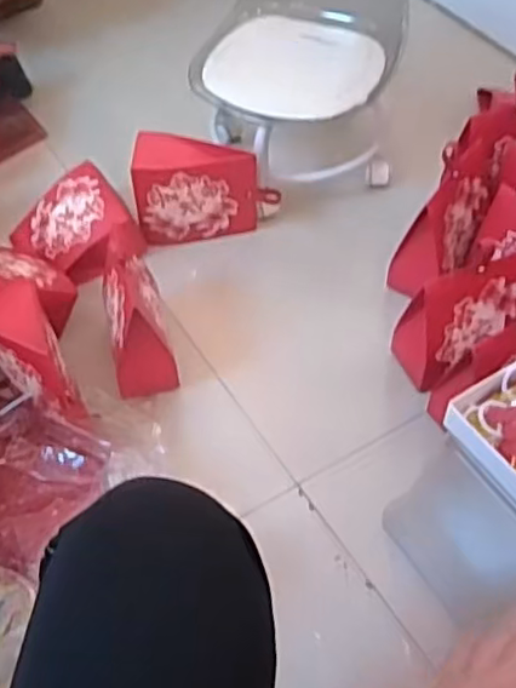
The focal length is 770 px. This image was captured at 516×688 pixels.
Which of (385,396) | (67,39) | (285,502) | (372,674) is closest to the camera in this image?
(372,674)

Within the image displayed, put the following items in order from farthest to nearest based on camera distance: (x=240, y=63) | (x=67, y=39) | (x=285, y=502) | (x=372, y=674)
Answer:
(x=67, y=39) > (x=240, y=63) > (x=285, y=502) > (x=372, y=674)

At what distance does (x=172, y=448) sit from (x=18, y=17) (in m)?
1.101

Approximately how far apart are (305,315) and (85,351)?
31.9 cm

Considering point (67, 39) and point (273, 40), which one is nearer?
point (273, 40)

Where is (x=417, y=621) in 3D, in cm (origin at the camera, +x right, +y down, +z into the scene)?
(16.7, 29.6, 81.4)

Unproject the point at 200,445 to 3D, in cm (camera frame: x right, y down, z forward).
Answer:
(-7.3, 12.8, 95.5)

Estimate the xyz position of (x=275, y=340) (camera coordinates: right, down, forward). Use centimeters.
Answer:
(2.3, -0.2, 109.1)

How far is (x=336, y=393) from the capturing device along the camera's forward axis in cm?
104.2

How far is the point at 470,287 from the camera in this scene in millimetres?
937

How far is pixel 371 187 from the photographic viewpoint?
4.080 ft

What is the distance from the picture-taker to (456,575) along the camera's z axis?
0.835m

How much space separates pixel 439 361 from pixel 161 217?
1.482ft

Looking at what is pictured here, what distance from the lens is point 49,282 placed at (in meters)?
1.016

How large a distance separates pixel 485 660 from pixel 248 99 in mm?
886

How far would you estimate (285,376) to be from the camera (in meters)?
1.052

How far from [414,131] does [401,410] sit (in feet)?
2.903

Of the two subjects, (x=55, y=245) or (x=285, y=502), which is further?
(x=55, y=245)

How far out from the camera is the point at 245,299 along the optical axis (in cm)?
112.7

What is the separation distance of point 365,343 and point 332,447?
18.8 cm

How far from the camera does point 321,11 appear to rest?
1.146 m

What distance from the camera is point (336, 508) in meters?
0.914

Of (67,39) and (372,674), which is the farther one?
(67,39)
